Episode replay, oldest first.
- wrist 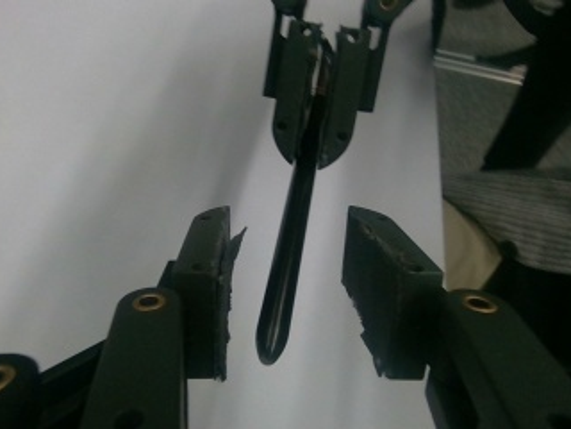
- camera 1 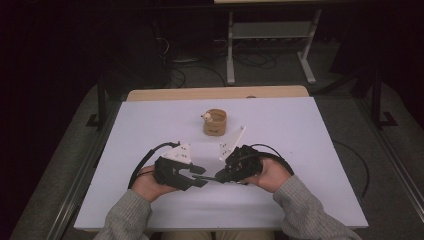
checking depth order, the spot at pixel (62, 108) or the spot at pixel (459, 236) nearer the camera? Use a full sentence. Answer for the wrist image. Between the spot at pixel (62, 108) and the spot at pixel (459, 236), the lens is nearest to the spot at pixel (62, 108).
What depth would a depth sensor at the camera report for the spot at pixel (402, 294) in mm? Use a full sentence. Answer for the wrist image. The spot at pixel (402, 294) has a depth from the camera of 78 millimeters.
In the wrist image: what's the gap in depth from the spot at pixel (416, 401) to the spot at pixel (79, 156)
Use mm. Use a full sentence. The spot at pixel (79, 156) is more remote from the camera than the spot at pixel (416, 401) by 35 millimeters.
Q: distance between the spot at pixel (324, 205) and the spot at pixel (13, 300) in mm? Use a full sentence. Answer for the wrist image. From the spot at pixel (324, 205) to the spot at pixel (13, 300) it is 175 millimeters.
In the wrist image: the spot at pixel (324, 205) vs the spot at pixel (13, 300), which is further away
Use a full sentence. Between the spot at pixel (324, 205) and the spot at pixel (13, 300), the greater distance from the camera belongs to the spot at pixel (324, 205).
